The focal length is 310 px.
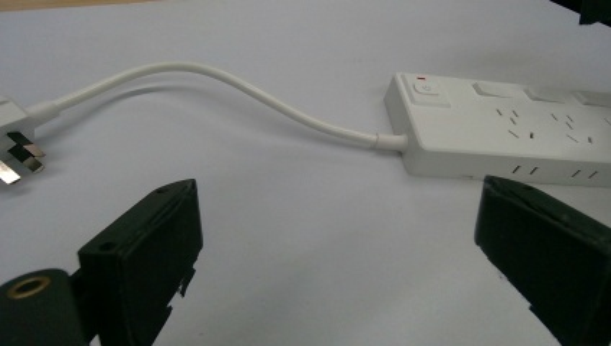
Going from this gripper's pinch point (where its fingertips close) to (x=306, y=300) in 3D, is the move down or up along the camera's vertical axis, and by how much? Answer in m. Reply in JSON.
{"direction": "down", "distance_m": 0.051}

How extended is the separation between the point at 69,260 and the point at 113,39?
0.687ft

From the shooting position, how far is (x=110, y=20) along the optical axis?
0.291 meters

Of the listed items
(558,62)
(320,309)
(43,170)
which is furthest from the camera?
(558,62)

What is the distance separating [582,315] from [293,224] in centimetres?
12.4

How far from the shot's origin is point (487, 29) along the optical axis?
1.266 feet

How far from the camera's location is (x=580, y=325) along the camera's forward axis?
0.063 m

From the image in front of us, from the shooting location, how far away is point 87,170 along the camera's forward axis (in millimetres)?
177

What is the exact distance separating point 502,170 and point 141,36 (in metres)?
0.310

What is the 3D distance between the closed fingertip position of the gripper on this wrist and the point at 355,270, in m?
0.062

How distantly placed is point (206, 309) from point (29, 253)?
0.287ft

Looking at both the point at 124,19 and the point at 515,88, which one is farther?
the point at 124,19

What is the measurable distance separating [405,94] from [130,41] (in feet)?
0.780

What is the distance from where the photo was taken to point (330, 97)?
252mm

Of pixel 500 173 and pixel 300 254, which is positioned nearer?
pixel 300 254

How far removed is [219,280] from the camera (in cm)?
14.6

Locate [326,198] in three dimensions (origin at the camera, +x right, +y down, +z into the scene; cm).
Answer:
(1.2, 1.5, 18.4)

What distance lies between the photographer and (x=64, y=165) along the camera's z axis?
0.178 metres

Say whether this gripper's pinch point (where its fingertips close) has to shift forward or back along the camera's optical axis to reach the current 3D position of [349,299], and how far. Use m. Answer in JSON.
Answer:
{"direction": "forward", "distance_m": 0.033}

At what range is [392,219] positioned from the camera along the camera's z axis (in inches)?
7.07

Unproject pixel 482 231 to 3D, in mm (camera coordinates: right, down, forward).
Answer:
(50, 17, 89)

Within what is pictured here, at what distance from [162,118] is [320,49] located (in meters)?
0.165

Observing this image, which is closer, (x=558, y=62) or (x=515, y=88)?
(x=515, y=88)

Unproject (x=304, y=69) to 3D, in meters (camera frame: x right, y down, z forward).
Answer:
(-0.001, -0.091, 0.274)

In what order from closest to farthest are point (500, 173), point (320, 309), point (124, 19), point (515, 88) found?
point (320, 309) < point (500, 173) < point (515, 88) < point (124, 19)

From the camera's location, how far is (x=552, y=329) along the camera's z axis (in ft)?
0.228

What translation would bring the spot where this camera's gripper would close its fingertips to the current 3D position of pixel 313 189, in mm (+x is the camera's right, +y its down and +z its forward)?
(-5, 2, 74)
